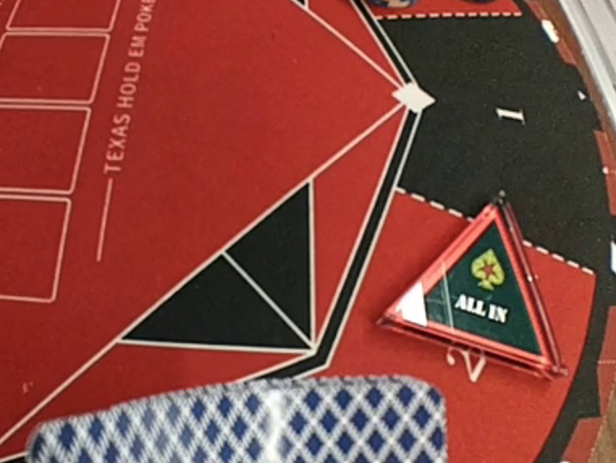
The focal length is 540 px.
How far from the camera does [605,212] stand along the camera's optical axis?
0.208 m

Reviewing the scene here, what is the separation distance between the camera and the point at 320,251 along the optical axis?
0.573ft

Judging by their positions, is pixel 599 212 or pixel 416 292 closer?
pixel 416 292

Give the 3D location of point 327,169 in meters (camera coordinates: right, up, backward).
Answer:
(0.007, 0.022, -0.188)

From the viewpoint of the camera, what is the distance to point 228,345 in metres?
0.156

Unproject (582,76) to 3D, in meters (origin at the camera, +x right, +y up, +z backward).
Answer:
(0.140, 0.079, -0.246)

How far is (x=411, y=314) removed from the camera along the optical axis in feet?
0.546

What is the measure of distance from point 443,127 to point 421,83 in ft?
0.073

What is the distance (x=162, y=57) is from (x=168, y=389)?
122mm

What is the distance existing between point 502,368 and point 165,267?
0.114 metres

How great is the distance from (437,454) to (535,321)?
118mm

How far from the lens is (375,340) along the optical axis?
166 mm

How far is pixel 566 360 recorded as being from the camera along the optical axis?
0.176 m

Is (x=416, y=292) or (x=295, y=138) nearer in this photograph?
(x=416, y=292)

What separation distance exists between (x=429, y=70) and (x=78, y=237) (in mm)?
153

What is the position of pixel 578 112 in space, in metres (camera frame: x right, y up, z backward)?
(0.126, 0.056, -0.230)

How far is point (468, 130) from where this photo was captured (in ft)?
0.688

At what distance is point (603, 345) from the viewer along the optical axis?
0.182 m

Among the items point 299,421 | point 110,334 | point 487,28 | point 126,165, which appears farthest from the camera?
point 487,28

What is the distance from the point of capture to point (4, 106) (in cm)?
17.4

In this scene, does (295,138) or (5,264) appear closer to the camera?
(5,264)

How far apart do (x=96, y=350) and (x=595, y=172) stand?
210 millimetres

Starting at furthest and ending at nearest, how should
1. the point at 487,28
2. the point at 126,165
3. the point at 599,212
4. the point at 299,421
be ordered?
the point at 487,28 → the point at 599,212 → the point at 126,165 → the point at 299,421
